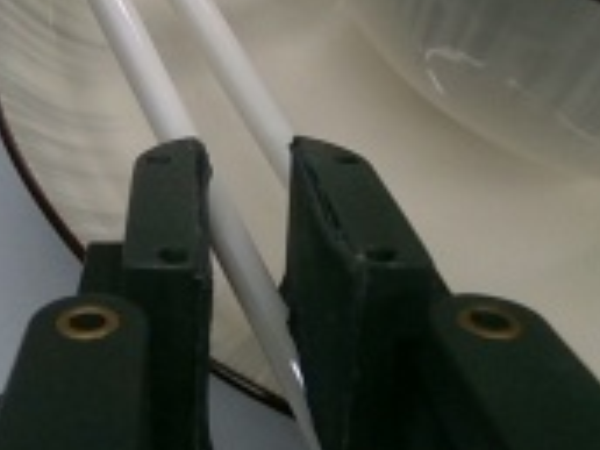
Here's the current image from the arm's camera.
How far is the white dark-edged plate @ column 88, row 95 located from pixel column 371, row 336? (Unit: centimetres) -> 8.3 centimeters.
what is distance of the white dark-edged plate @ column 88, row 95 to the camera
(Unit: centimetres) -> 13.6 centimeters.
In this image, which is closer: pixel column 469, row 151 or pixel column 371, row 336? -> Pixel column 371, row 336.
is the camera less than 3 centimeters away from pixel column 465, row 347
Answer yes or no. -> No.
camera to pixel column 165, row 375 distance pls
(Unit: centimetres) -> 7.6 centimeters.
Where along the depth axis is pixel column 95, row 225, counting from the camera? (Unit: centimetres) -> 11.0 centimeters.
how far between pixel column 469, row 151 and pixel column 465, row 347
(Unit: centimetres) -> 8.8 centimeters.
Measure how far pixel column 165, row 375 and pixel column 395, row 333 are from each other. (Unit: centimetres) -> 2.3 centimeters.
